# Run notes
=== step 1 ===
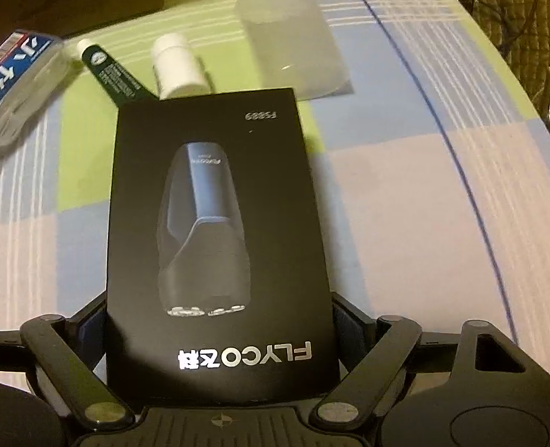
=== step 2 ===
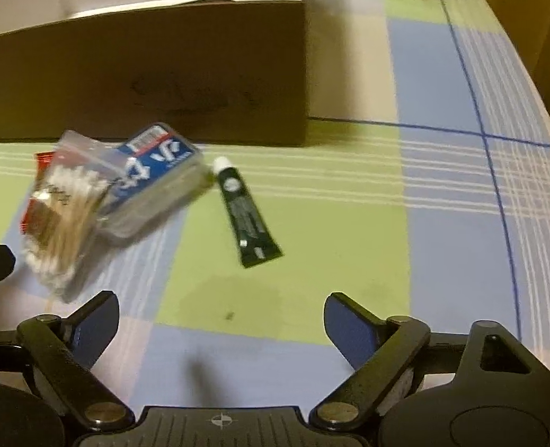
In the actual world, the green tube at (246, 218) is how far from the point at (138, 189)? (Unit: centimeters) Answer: 7.1
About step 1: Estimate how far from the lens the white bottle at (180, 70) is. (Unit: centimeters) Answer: 19.5
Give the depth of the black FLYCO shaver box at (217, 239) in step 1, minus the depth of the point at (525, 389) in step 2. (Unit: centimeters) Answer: 6.1
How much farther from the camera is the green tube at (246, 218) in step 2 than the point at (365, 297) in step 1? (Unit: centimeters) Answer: 6.8
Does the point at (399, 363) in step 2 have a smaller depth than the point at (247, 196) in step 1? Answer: Yes
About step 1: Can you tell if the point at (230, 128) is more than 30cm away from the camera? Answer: No
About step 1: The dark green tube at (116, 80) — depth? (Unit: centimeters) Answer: 21.0
